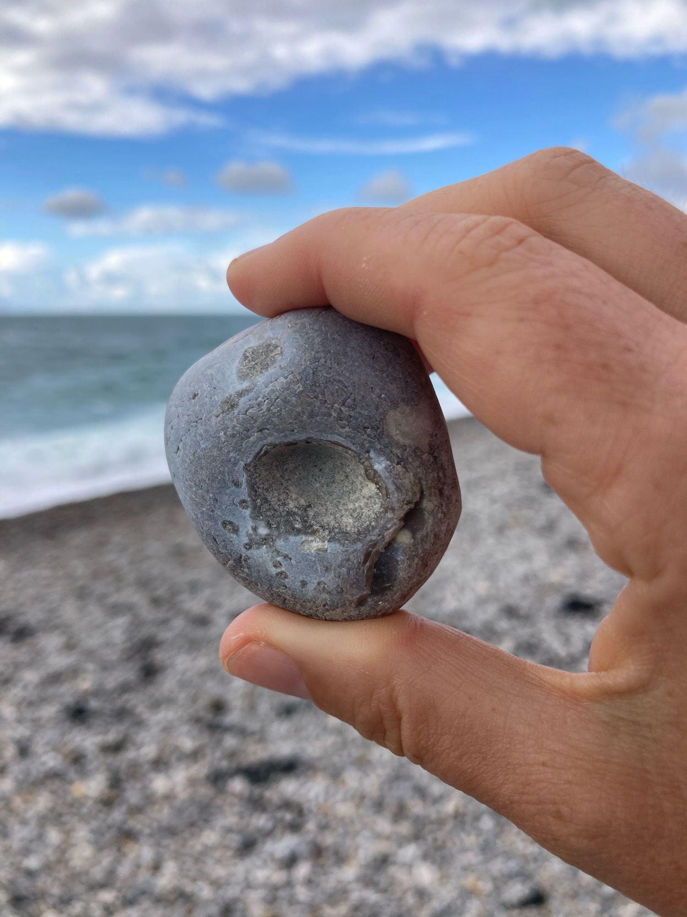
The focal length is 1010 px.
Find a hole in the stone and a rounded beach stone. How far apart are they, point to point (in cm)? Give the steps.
Hole in the stone: at (315, 490), depth ≈ 17.9 cm
Rounded beach stone: at (316, 464), depth ≈ 17.9 cm
Difference in the image plane ≈ 0.5 cm
Depth difference = 17.9 - 17.9 = 0.0 cm
Total distance = sqrt(difference in the image plane^2 + depth difference^2) = sqrt(0.5^2 + 0.0^2) = 0.5 cm
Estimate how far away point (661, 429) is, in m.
0.139
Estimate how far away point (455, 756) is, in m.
0.164
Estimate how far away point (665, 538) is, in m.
0.140
